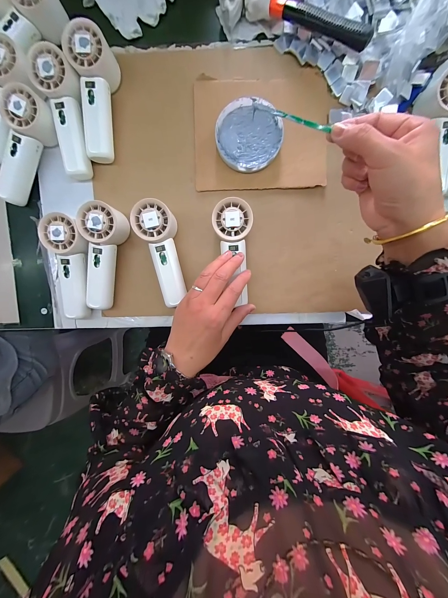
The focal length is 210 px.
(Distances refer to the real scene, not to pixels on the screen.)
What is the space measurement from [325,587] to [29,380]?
0.688 metres

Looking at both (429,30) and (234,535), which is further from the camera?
(429,30)

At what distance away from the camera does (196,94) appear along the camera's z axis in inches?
13.05

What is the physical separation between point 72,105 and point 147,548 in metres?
0.505

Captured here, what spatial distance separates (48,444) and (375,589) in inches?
73.42

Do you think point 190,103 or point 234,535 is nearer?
point 234,535

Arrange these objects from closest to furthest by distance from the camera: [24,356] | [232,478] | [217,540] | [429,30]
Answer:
[217,540] → [232,478] → [429,30] → [24,356]

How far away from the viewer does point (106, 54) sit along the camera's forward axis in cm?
29.4

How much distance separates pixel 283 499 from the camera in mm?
157

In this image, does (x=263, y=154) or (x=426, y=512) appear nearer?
(x=426, y=512)

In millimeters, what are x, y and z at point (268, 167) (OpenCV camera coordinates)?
(72, -210, 341)

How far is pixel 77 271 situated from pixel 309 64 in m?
0.476

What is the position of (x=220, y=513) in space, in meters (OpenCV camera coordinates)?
(-0.002, 0.156, 0.157)

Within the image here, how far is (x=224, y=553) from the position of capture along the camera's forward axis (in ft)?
0.459

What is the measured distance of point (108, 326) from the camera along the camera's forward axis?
367 mm

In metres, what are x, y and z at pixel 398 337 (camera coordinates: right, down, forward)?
(0.236, 0.052, 0.290)

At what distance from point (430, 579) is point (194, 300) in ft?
0.900

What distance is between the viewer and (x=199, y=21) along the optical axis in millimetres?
339

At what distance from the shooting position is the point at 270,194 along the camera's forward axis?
0.341 m

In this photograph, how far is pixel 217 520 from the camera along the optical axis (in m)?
0.153

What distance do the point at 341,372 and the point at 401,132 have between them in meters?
1.110

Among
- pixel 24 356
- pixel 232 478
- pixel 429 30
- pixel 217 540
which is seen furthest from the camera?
pixel 24 356

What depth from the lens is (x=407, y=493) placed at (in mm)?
161
